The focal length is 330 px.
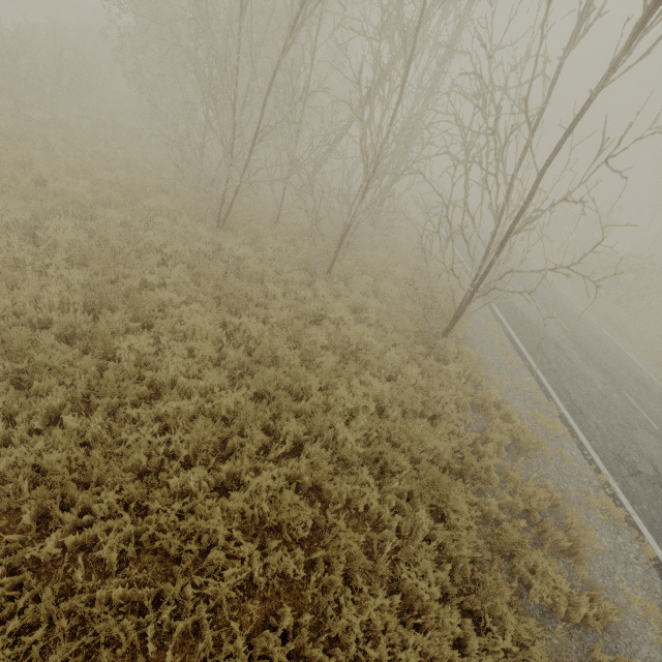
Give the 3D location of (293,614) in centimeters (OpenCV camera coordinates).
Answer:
(-46, 342, 399)

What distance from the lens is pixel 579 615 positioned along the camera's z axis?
4.81 m

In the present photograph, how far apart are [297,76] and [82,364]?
27.9 feet

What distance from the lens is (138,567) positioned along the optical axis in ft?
11.4

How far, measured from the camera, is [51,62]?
1348cm

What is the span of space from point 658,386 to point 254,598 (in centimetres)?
1658

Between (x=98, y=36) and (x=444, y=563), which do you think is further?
(x=98, y=36)

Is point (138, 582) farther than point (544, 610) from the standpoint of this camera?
No

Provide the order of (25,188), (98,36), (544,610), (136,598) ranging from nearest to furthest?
(136,598) < (544,610) < (25,188) < (98,36)

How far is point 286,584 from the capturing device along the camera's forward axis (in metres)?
4.19

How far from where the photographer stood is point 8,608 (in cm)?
305

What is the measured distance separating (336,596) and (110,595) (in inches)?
96.9

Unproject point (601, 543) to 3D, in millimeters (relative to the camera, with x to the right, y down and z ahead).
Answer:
(5133, 4034, 6281)

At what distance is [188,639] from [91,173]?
10.9 m

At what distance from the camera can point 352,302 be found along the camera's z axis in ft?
31.4

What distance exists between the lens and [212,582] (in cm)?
370

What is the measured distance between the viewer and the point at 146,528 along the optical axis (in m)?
3.93

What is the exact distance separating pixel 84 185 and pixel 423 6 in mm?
9066

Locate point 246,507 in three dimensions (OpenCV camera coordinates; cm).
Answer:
(-114, 238, 447)

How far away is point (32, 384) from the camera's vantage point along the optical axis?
4.92 metres

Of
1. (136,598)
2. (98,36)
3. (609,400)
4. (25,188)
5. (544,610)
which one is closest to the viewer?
(136,598)

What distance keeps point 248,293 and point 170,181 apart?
6043 mm

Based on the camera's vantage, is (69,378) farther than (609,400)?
No
